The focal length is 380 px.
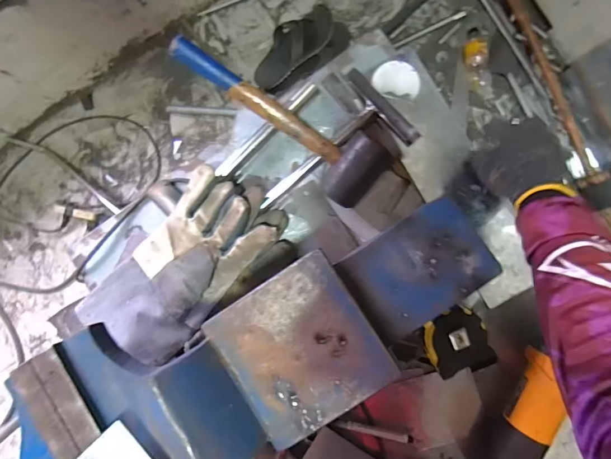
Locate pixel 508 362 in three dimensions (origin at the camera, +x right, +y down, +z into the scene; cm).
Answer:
(28.4, 18.5, 52.9)

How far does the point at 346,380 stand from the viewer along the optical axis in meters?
0.379

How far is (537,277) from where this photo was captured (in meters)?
0.374

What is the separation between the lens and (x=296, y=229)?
58.3 cm

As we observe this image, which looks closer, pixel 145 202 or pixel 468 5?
pixel 145 202

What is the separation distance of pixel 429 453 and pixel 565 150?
906mm

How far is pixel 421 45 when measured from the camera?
106.3 centimetres

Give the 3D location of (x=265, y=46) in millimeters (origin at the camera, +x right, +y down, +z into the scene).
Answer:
(-120, -548, 1134)

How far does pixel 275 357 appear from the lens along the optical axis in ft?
1.279

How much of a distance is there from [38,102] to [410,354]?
4.041 ft

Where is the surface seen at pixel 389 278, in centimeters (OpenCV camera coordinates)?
(8.9, 5.2, 40.1)

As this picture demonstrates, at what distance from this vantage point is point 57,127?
119.0 cm

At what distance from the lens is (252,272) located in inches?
22.06

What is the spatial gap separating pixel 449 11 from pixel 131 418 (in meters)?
1.233

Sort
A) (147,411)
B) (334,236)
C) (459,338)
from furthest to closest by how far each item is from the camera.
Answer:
(334,236)
(459,338)
(147,411)

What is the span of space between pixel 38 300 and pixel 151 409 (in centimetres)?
111.7

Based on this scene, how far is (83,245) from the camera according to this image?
618 mm

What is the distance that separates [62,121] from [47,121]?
42 mm

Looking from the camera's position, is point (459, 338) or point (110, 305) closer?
point (459, 338)

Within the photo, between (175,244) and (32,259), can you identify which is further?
(32,259)

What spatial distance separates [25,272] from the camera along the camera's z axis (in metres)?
1.191

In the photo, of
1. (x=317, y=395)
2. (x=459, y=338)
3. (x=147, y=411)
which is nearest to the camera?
(x=147, y=411)

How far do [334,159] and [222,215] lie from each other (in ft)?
0.566
